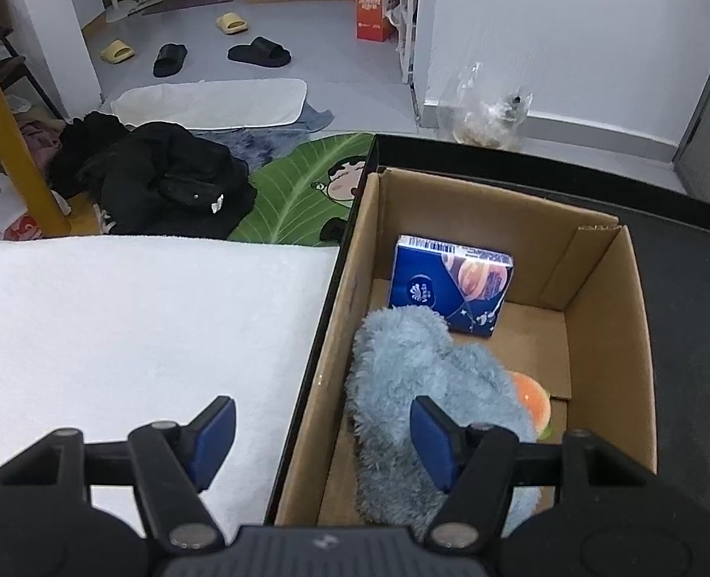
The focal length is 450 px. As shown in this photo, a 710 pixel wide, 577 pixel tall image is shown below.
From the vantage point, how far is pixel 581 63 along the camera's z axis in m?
0.994

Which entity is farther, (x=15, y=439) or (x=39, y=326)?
(x=39, y=326)

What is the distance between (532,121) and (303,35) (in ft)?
3.307

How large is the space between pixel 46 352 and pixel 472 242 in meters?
0.314

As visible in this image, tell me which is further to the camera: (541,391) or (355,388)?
(541,391)

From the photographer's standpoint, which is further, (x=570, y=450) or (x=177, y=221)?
(x=177, y=221)

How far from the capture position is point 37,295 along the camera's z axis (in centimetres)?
30.5

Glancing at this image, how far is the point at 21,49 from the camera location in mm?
902

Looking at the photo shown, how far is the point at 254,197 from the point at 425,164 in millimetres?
678

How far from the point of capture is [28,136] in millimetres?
983

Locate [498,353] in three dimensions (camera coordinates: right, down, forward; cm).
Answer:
(9.3, 4.2, 27.4)

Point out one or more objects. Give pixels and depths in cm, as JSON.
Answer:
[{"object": "blue tissue pack", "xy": [450, 292], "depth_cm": 26.1}, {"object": "fluffy blue cloth", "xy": [425, 379], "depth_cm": 18.6}, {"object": "white towel", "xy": [60, 331], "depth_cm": 28.7}, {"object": "cardboard box", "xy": [637, 354], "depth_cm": 18.8}]

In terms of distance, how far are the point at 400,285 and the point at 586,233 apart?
117mm

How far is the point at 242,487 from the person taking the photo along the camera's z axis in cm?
23.2

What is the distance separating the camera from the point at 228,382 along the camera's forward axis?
10.70 inches

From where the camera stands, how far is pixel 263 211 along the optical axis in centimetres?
98.8

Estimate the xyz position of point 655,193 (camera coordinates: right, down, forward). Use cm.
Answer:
(27.8, -8.8, 33.5)

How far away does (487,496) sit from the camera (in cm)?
7.0
